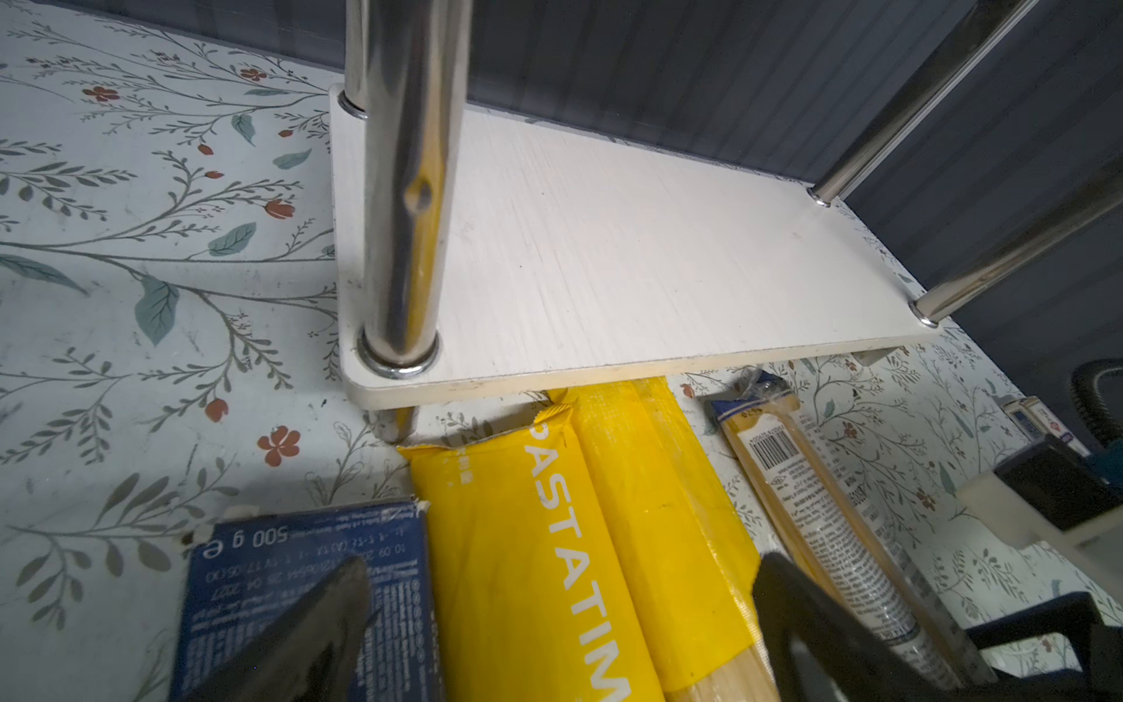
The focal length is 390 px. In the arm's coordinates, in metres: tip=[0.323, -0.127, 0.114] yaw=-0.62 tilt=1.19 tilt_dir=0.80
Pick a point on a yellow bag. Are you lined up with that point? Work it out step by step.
Yellow bag: at (688, 554)
Spot straight below the gripper: (493, 619)
Offset right in the picture: about 0.094 m
Offset up in the picture: about 0.029 m
Picture right, in the arm's axes = (cos(yaw), sin(yaw)) = (cos(-0.62), sin(-0.62)) = (0.814, -0.581)
Picture up, in the arm's axes = (-sin(yaw), cos(yaw)) = (0.581, 0.814)
Move = offset right * picture right + offset up * picture up = 0.094 * (0.814, -0.581) + 0.029 * (0.581, 0.814) = (0.093, -0.031) m
New position = tip + move = (0.323, -0.127) + (0.093, -0.031) = (0.416, -0.158) m
Length of the move = sqrt(0.093^2 + (-0.031)^2) = 0.098 m
Lined up (within 0.02 m)? 0.098 >= 0.02, so no
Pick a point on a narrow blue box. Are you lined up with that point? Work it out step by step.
Narrow blue box: at (263, 559)
Spot straight below the gripper: (493, 619)
Offset right in the picture: about -0.079 m
Offset up in the picture: about 0.011 m
Picture right, in the arm's axes = (cos(yaw), sin(yaw)) = (cos(-0.62), sin(-0.62)) = (0.814, -0.581)
Picture up, in the arm's axes = (-sin(yaw), cos(yaw)) = (0.581, 0.814)
Move = offset right * picture right + offset up * picture up = -0.079 * (0.814, -0.581) + 0.011 * (0.581, 0.814) = (-0.058, 0.055) m
New position = tip + move = (0.323, -0.127) + (-0.058, 0.055) = (0.265, -0.072) m
Length of the move = sqrt((-0.058)^2 + 0.055^2) = 0.080 m
Lined up (within 0.02 m)? 0.080 >= 0.02, so no
